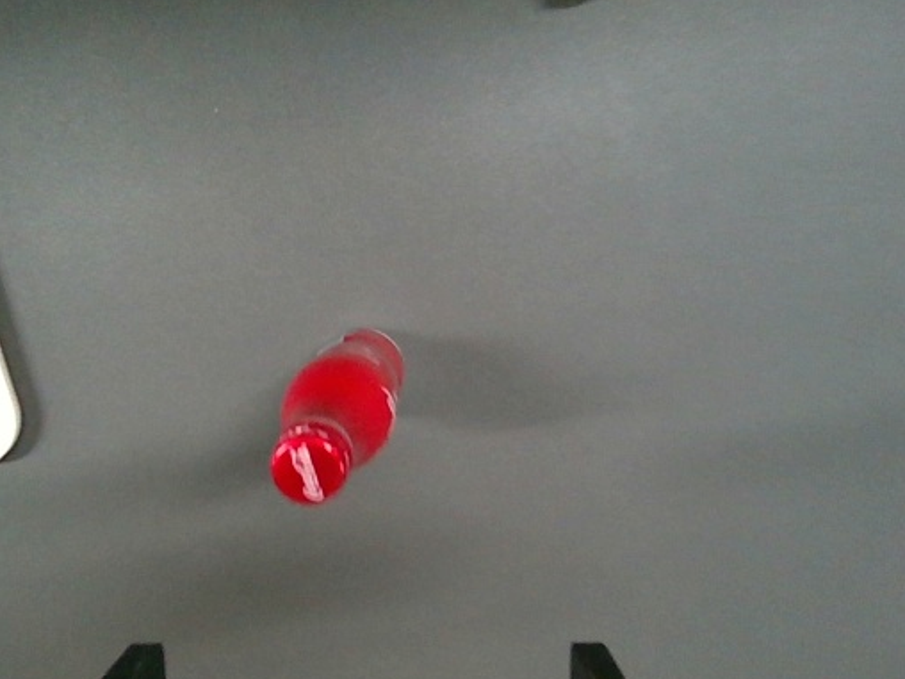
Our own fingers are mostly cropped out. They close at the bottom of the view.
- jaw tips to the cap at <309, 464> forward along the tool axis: 81 mm
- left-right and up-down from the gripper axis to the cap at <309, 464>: Left 22 mm, then up 28 mm
